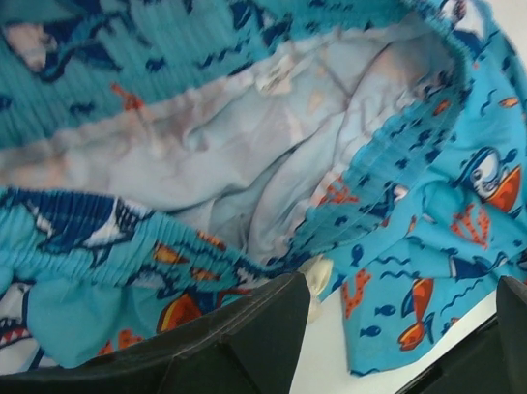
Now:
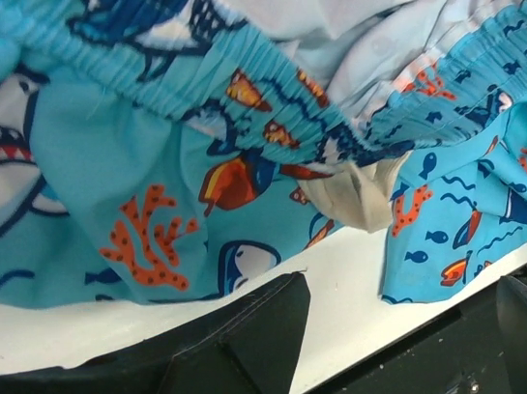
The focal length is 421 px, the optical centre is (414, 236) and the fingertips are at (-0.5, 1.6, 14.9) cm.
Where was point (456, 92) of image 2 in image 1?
[360, 195]
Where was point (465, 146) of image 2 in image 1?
[383, 232]
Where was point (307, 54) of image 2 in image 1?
[235, 198]
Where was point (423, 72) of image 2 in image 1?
[331, 186]
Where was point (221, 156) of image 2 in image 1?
[169, 298]
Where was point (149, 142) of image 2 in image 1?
[107, 304]
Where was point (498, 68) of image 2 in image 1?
[391, 166]
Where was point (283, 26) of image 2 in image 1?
[197, 194]
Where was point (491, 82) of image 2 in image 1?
[387, 180]
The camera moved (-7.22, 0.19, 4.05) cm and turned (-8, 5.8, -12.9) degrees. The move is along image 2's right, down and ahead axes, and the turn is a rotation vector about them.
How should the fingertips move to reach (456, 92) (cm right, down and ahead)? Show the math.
Same point in image 1: (360, 195)
Lens distortion: small
Without the rotation = (360, 195) rotated by (8, -5.8, 12.9) degrees = (332, 117)
Parallax in x = 332 - 456 = -124 px
Pixels from centre = 332 - 414 = -82 px
Depth = (focal length * move right - pixels from centre * move ahead) / parallax = (421 * (-7.22) - (-82) * 4.05) / (-124) = (-3039.62 - (-332.1)) / (-124) = -2707.52 / (-124) = 21.8 cm
Right of the camera = (x - centre x) * depth / focal length = (456 - 414) * 21.8 / 421 = 2.2 cm
Down from the camera = (y - centre y) * depth / focal length = (92 - 236) * 21.8 / 421 = -7.5 cm
Offset = (right, down, depth) - fingertips = (2.2, -7.5, 21.8) - (-0.5, 1.6, 14.9) = (2.7, -9.1, 6.9) cm
If I closed now, would that point be between the fingertips? no
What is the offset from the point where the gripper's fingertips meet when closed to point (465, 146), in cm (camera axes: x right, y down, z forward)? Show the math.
Same point in image 1: (383, 232)
Lens distortion: small
Without the rotation = (383, 232) rotated by (8, -5.8, 12.9) degrees = (348, 161)
Parallax in x = 348 - 465 = -117 px
Pixels from centre = 348 - 414 = -66 px
Depth = (focal length * move right - pixels from centre * move ahead) / parallax = (421 * (-7.22) - (-66) * 4.05) / (-117) = (-3039.62 - (-267.3)) / (-117) = -2772.32 / (-117) = 23.7 cm
Right of the camera = (x - centre x) * depth / focal length = (465 - 414) * 23.7 / 421 = 2.9 cm
Down from the camera = (y - centre y) * depth / focal length = (146 - 236) * 23.7 / 421 = -5.1 cm
Offset = (right, down, depth) - fingertips = (2.9, -5.1, 23.7) - (-0.5, 1.6, 14.9) = (3.4, -6.7, 8.8) cm
If I closed now, would that point be between the fingertips? no
